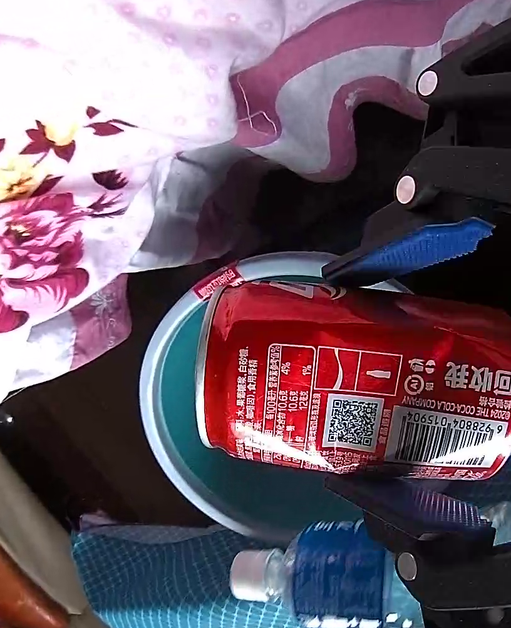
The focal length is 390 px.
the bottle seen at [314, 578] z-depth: 14.9 centimeters
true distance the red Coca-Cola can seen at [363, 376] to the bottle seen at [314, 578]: 12.1 centimeters
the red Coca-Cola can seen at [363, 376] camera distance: 9.5 centimeters
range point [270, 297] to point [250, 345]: 1.5 centimeters
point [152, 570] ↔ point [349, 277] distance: 40.6 centimeters
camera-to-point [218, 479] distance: 31.1 centimeters
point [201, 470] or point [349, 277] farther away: point [201, 470]
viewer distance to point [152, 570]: 35.1 centimeters
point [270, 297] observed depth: 10.5 centimeters
